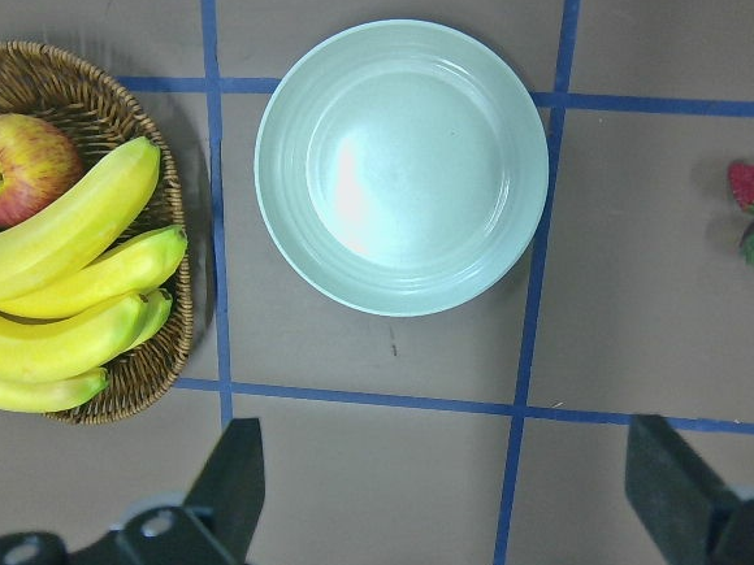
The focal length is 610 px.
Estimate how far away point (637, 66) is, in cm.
39.7
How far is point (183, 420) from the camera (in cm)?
51.1
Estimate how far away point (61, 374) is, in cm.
41.1
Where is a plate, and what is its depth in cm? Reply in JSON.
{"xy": [403, 153], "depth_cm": 42.0}
